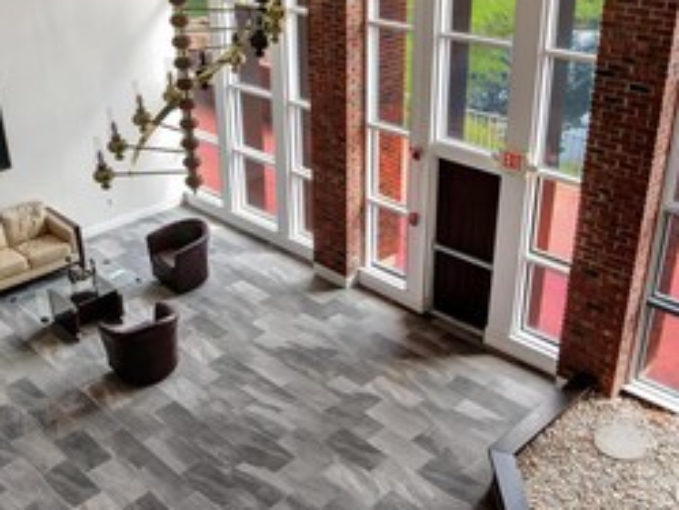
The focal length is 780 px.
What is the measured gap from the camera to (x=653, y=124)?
5570 millimetres

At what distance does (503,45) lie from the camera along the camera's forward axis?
6624 millimetres

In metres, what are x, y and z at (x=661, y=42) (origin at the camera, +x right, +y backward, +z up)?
(2.20, -5.32, 1.46)

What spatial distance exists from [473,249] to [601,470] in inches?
95.2

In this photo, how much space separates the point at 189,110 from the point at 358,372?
3.77 metres

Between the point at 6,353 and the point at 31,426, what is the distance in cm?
130

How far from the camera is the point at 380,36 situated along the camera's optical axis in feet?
25.2

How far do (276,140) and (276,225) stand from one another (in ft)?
3.63

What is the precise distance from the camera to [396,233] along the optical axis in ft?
28.3

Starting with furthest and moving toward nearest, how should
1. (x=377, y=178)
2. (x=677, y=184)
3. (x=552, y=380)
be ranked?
(x=377, y=178) > (x=552, y=380) > (x=677, y=184)

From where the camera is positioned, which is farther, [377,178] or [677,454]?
[377,178]

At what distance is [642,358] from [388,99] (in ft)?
11.3

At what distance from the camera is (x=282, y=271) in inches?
359

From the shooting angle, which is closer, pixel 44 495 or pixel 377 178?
pixel 44 495

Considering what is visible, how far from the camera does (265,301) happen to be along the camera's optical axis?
849 cm

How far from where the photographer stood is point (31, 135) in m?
8.92

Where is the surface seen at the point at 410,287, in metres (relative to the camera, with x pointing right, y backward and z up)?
(0.74, -8.17, -0.33)

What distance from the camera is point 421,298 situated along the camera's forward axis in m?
8.08

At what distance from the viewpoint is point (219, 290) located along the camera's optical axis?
343 inches

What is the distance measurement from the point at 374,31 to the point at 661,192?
3.22 metres

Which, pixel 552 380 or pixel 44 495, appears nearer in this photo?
pixel 44 495

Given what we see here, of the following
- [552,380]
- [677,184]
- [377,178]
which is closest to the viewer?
[677,184]

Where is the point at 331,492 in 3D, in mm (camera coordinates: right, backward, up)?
(-61, -5947, -1782)
